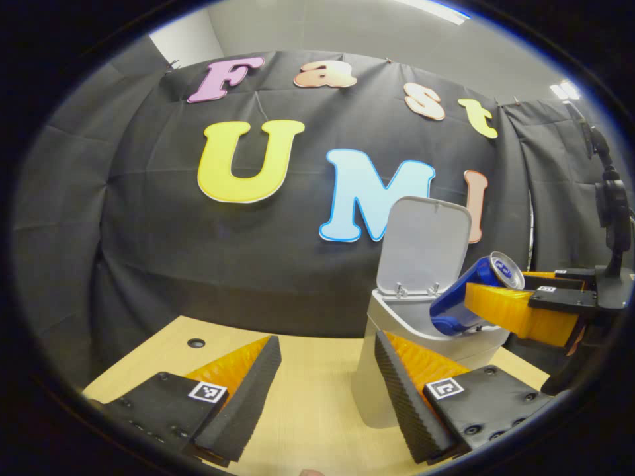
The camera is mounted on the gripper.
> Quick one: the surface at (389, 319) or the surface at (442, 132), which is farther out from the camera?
The surface at (442, 132) is deeper.
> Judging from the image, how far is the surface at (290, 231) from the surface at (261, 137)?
It comes to 15.0 in.
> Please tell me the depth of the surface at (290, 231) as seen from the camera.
Depth: 25.7 in.
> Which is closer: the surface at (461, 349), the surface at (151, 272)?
Looks like the surface at (461, 349).
